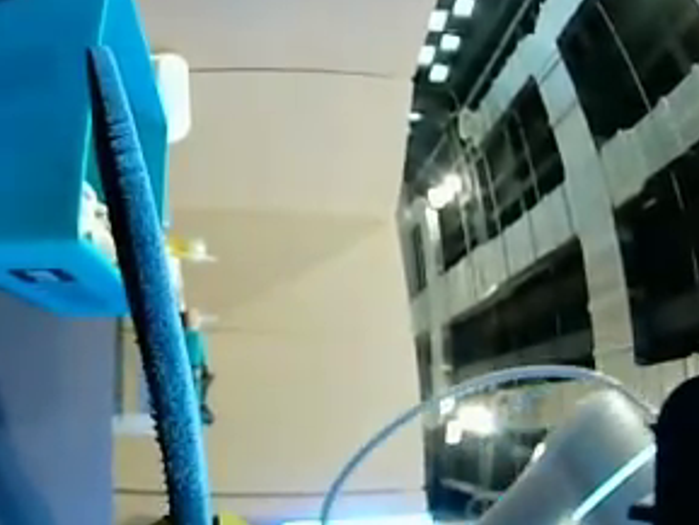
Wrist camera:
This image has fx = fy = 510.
the spot at (x=555, y=102) observed depth (centimetres) ... 564
distance the spot at (x=27, y=204) to the spot at (x=555, y=102) (centimetres) ... 630
Euclidean distance the spot at (x=436, y=95) to the spot at (x=250, y=390) (centimetres) ... 611
